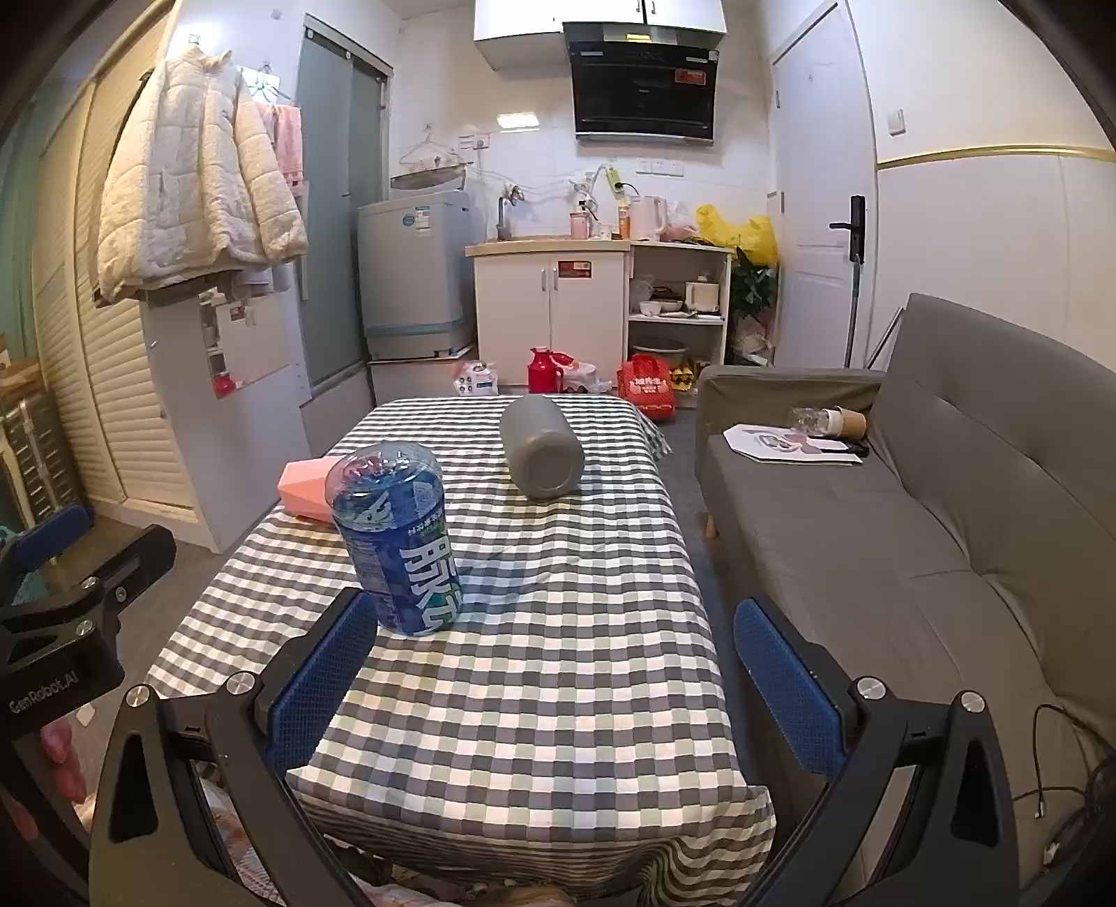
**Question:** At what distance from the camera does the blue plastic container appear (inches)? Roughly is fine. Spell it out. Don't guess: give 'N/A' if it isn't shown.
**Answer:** Nine inches

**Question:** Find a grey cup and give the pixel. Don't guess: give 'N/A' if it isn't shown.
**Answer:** (543, 447)

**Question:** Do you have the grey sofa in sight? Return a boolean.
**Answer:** True

